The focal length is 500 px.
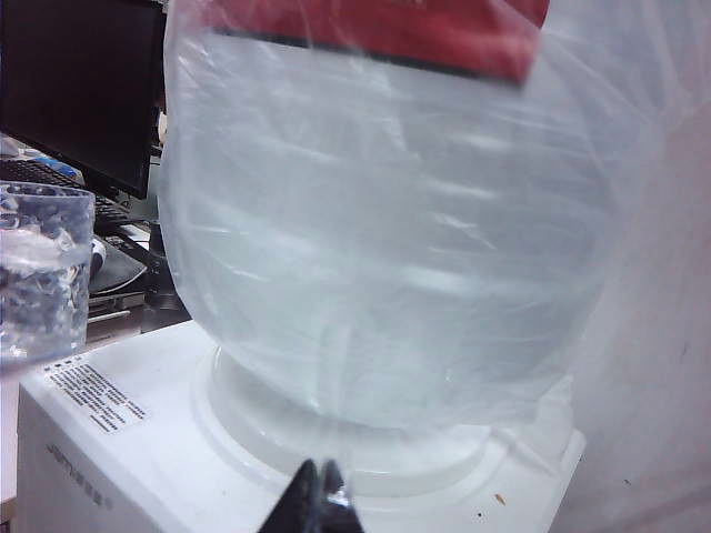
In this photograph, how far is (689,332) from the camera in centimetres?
37.1

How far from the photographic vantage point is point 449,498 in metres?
0.288

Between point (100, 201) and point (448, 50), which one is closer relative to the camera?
point (448, 50)

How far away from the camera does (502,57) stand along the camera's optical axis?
0.173 metres

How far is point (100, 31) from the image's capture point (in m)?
0.894

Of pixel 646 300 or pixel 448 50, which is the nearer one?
pixel 448 50

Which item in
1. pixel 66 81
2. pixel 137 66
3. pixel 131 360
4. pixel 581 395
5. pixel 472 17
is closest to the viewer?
pixel 472 17

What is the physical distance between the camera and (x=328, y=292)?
0.213m

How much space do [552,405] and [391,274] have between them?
172 mm

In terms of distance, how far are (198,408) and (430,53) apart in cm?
24.7

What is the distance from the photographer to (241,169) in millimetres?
213

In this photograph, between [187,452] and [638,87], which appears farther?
[187,452]

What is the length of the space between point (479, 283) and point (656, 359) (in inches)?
10.18

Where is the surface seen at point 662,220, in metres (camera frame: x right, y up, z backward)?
(0.220, 0.033, -0.372)

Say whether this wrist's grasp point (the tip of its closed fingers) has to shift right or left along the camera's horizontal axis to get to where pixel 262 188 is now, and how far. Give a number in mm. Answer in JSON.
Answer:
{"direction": "left", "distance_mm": 32}

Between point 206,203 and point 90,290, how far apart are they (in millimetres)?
587

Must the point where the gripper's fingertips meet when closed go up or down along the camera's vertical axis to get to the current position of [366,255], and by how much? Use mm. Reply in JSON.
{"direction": "up", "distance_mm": 41}

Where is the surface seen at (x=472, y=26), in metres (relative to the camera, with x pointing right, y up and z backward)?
(0.037, 0.080, -0.170)

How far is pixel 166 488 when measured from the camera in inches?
10.06

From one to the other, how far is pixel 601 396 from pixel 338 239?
316 millimetres

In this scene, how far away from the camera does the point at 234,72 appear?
0.205m

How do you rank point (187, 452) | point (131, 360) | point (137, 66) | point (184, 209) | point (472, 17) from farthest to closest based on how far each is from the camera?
point (137, 66), point (131, 360), point (187, 452), point (184, 209), point (472, 17)

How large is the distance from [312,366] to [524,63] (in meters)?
0.154

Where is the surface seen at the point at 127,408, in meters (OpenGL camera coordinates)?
(-0.140, -0.085, -0.303)

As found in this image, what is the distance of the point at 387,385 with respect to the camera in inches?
9.25

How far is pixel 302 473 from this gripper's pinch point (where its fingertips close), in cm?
0.6

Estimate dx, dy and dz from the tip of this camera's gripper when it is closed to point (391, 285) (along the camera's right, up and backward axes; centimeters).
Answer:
(2.1, 2.9, -11.1)
